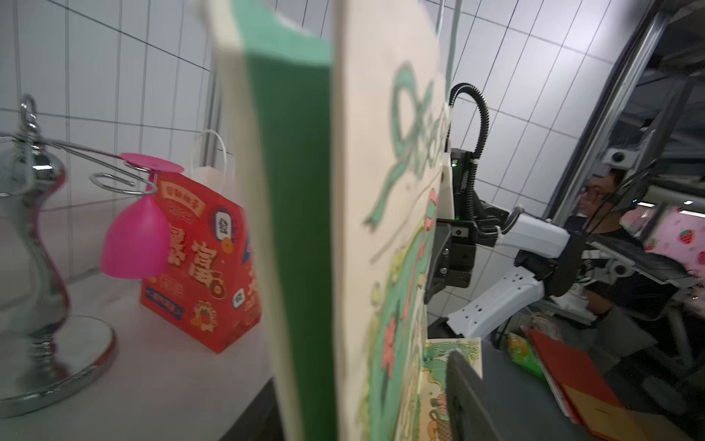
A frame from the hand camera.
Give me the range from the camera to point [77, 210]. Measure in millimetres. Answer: Close to 478 mm.
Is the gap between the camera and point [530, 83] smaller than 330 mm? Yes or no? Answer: No
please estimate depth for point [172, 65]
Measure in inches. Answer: 22.5 in, roughly.
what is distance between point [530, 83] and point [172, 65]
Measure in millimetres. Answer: Around 853 mm.
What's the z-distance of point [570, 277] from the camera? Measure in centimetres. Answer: Around 47.4 cm.
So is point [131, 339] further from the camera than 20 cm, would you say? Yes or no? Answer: Yes
